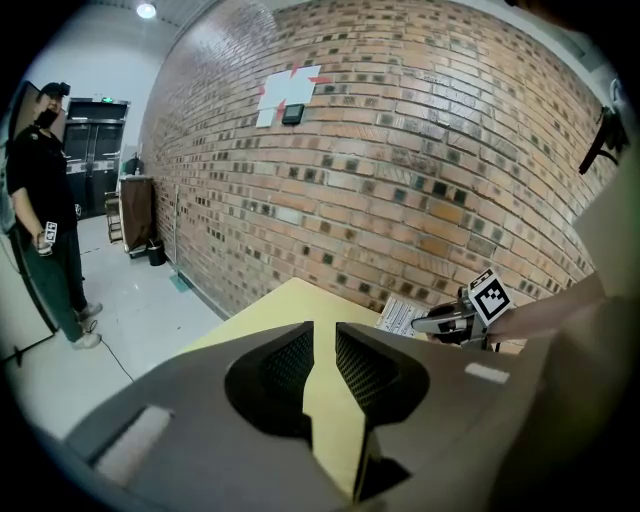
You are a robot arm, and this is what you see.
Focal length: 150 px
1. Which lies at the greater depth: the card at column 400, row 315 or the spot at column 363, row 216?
The spot at column 363, row 216 is the more distant one.
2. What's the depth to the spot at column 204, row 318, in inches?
Close to 42.9 inches.
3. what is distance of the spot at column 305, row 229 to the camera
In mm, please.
604 millimeters from the camera.
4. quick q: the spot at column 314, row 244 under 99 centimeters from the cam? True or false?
true
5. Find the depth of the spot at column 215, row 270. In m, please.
Maybe 0.957 meters.
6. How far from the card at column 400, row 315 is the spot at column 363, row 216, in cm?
The distance is about 34.2 centimeters.
